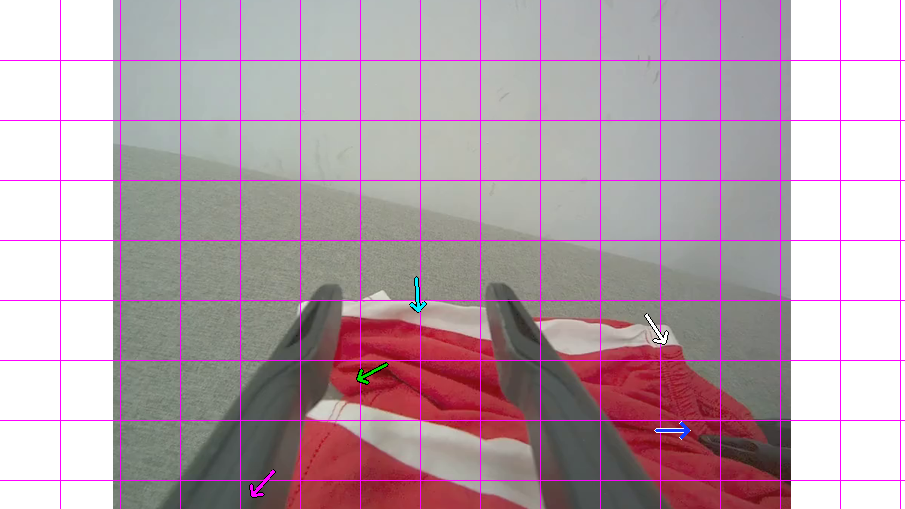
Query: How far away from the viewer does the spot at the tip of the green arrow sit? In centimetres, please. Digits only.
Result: 18.3
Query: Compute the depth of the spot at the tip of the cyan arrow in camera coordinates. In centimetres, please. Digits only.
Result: 22.5
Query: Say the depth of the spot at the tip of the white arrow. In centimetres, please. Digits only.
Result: 25.0
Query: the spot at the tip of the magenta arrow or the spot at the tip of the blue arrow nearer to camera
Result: spot at the tip of the magenta arrow
